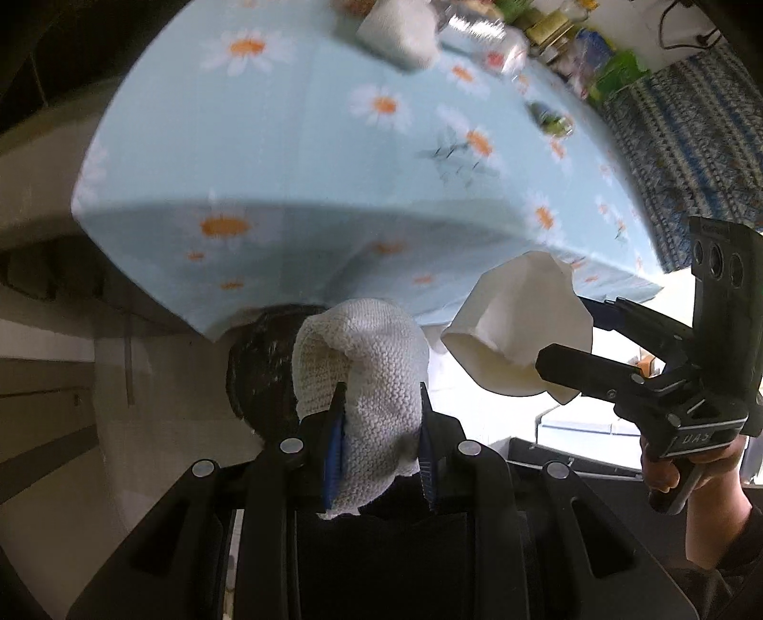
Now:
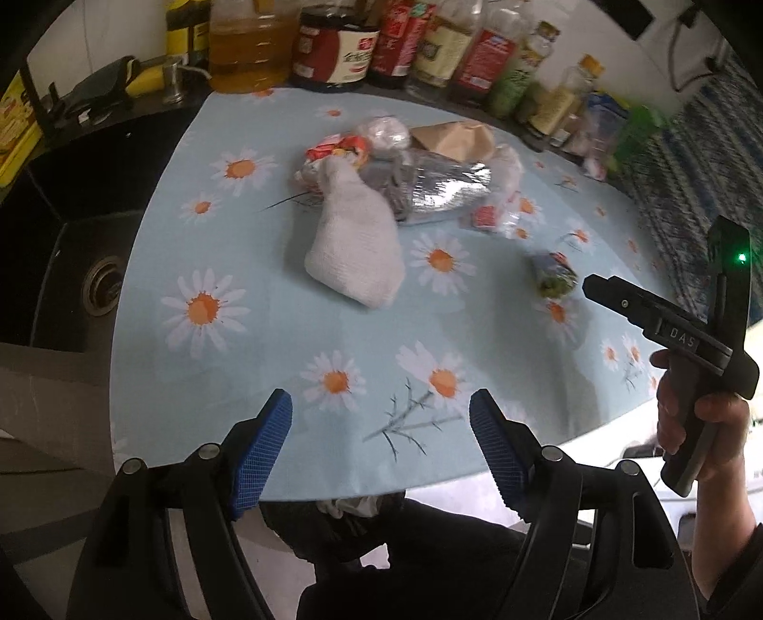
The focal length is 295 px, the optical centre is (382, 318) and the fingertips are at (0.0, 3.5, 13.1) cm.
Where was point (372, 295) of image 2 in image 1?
[419, 54]
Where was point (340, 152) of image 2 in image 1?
out of view
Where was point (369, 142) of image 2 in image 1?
out of view
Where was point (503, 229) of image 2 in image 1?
[510, 73]
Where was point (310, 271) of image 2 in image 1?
[362, 33]
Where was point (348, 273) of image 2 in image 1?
[404, 30]
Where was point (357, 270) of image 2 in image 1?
[411, 32]
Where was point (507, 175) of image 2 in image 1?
[514, 38]
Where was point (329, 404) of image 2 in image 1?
[379, 119]
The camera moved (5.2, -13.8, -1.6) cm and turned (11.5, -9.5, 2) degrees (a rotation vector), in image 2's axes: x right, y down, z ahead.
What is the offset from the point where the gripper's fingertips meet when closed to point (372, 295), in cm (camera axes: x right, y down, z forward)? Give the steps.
Same point in image 1: (419, 54)
Lens distortion: too large to triangulate
Depth by eye ≈ 18.6 cm
Right of the camera = (x − centre x) × depth ÷ focal length = (372 − 382) × 18.6 ÷ 295 = -0.6 cm
Down from the camera = (y − centre y) × depth ÷ focal length = (295 − 318) × 18.6 ÷ 295 = -1.5 cm
Offset = (right, down, depth) − fingertips = (-0.6, -1.5, 18.6) − (0.0, 3.5, 13.1) = (-0.6, -5.0, 5.5) cm
Is that point where the fingertips would close? no
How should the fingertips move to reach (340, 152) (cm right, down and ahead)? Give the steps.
Same point in image 1: out of view, so can't triangulate
Depth by eye ≈ 20.1 cm
Right of the camera ≈ -3.3 cm
Down from the camera ≈ -12.9 cm
Offset = (right, down, depth) − fingertips = (-3.3, -12.9, 20.1) − (0.0, 3.5, 13.1) = (-3.3, -16.4, 7.0) cm
Is that point where the fingertips would close? no
